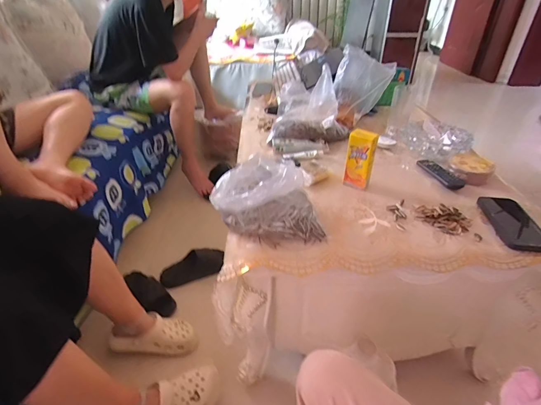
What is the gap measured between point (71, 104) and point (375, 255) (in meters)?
1.10

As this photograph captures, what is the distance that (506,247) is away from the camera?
62.0cm

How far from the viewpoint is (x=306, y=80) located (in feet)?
4.88

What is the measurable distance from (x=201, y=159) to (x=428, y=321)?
1.25m

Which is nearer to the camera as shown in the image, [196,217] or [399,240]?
[399,240]

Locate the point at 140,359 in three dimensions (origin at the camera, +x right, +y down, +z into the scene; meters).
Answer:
(-0.373, 0.452, 0.931)

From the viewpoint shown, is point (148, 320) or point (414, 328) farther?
point (148, 320)

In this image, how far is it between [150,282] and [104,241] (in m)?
0.21

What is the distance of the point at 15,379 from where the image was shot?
2.142ft

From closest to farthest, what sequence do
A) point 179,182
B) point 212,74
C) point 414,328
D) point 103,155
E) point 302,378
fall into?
point 302,378 → point 414,328 → point 103,155 → point 179,182 → point 212,74

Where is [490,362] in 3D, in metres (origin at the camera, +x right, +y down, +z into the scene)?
(0.583, 0.426, 0.862)

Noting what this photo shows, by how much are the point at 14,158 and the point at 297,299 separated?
81.6cm

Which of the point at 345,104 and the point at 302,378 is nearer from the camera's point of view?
the point at 302,378

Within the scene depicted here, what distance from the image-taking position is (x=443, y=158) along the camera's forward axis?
905 millimetres

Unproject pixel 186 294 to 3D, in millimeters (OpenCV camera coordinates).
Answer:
(-294, 323, 1143)

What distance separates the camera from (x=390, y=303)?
2.528ft

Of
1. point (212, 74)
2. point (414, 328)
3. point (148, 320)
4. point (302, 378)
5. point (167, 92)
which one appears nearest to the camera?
point (302, 378)

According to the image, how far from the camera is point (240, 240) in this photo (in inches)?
24.81

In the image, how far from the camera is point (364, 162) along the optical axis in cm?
75.3

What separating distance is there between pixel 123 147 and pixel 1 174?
0.44 meters

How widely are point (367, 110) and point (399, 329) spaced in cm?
75.7

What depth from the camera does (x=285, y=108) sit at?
1092 millimetres

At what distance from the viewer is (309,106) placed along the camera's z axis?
1.08 m
